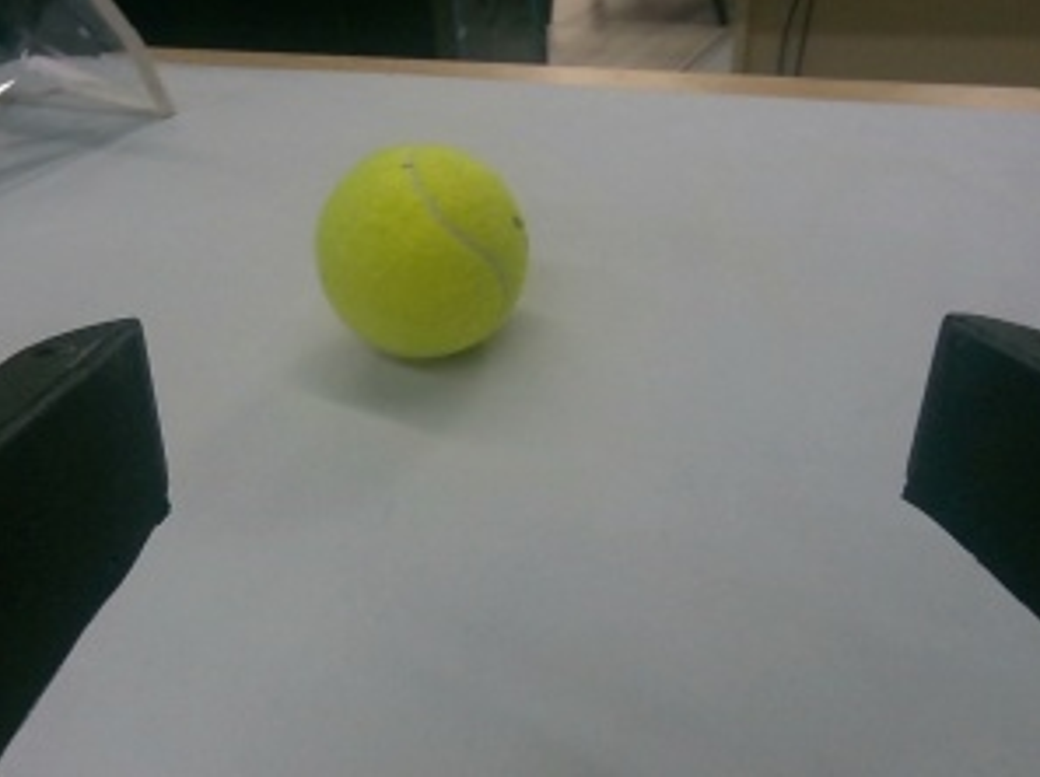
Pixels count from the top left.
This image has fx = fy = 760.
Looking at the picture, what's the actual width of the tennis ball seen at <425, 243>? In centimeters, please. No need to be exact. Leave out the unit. 6
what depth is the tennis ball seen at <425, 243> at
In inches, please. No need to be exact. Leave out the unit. 8
